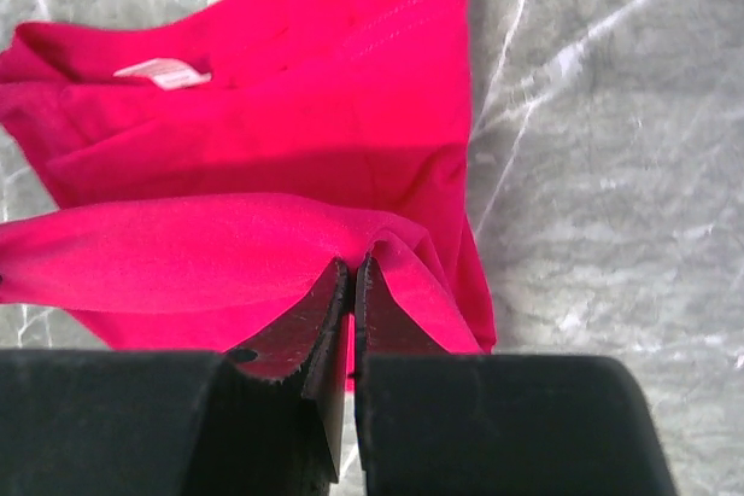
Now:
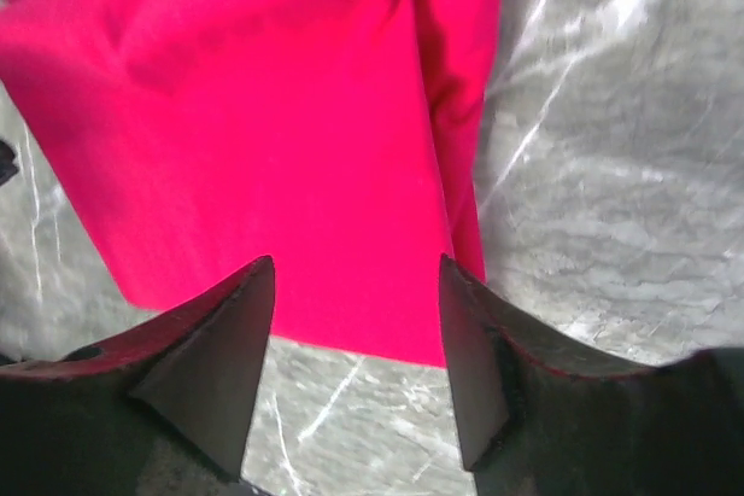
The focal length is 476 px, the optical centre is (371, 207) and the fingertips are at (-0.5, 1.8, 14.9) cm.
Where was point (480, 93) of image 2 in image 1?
[463, 150]
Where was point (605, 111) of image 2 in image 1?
[564, 141]
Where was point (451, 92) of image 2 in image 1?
[440, 154]
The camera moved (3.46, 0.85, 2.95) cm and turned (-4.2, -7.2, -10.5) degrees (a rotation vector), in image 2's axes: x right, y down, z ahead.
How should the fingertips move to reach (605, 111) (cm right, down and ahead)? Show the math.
Match in image 1: (564, 141)
Lens distortion: small
With the camera's turn undone = (564, 141) rotated by (4.2, 7.2, 10.5) degrees = (653, 145)
Parallax in x = 653 - 605 = 48 px
Pixels from centre = 653 - 371 = 282 px
Depth = (focal length × move right - pixels from centre × move ahead) / parallax = (476 × 3.46 - 282 × 2.95) / 48 = (1646.96 - 831.9) / 48 = 815.06 / 48 = 17.0 cm
Right of the camera = (x - centre x) × depth / focal length = (605 - 371) × 17.0 / 476 = 8.4 cm
Down from the camera = (y - centre y) × depth / focal length = (111 - 207) × 17.0 / 476 = -3.4 cm
Offset = (right, down, depth) - fingertips = (8.4, -3.4, 17.0) - (-0.5, 1.8, 14.9) = (8.9, -5.2, 2.1) cm
Would closing now pinch that exact spot? no
